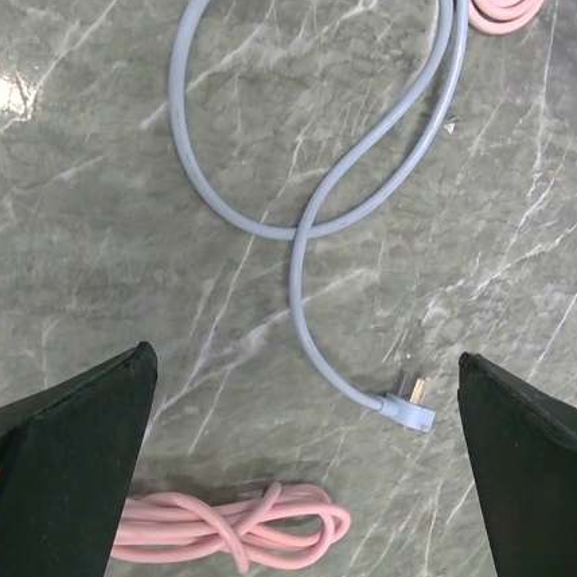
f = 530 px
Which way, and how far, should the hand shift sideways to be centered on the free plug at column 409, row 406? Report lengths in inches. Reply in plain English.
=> Centering the tool tip on the free plug at column 409, row 406 calls for a sideways translation of 2.4 in right.
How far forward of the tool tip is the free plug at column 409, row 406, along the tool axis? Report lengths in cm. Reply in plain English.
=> Moving straight along its axis, the tool tip reaches the level of the free plug at column 409, row 406 after 8.7 cm.
